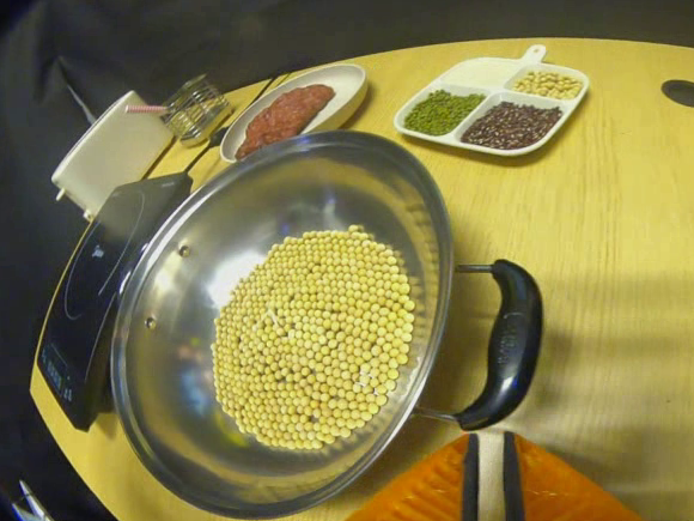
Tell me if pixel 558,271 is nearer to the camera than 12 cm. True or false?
False.
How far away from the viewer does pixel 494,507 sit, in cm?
Depth: 14.2 cm.
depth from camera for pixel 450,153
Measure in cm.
Close to 30.6 cm.
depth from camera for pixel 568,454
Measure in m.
Around 0.142 m.
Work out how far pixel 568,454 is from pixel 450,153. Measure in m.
Estimated: 0.270 m.
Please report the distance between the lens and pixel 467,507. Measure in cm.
Depth: 8.2 cm.
